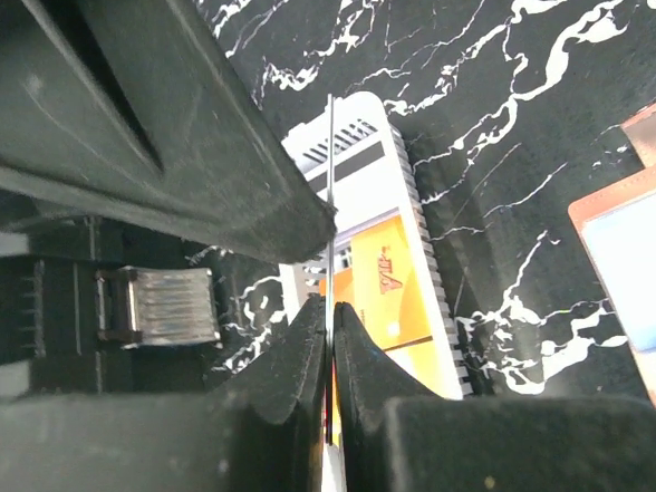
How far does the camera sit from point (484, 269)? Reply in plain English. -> Point (484, 269) lies at roughly 28.7 centimetres from the camera.
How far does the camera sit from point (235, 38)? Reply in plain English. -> Point (235, 38) lies at roughly 47.8 centimetres from the camera.
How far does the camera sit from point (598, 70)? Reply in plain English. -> Point (598, 70) lies at roughly 26.1 centimetres from the camera.
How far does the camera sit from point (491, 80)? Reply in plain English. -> Point (491, 80) lies at roughly 30.0 centimetres from the camera.
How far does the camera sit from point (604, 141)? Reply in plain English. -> Point (604, 141) lies at roughly 25.4 centimetres from the camera.
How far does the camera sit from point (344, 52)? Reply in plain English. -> Point (344, 52) lies at roughly 38.2 centimetres from the camera.
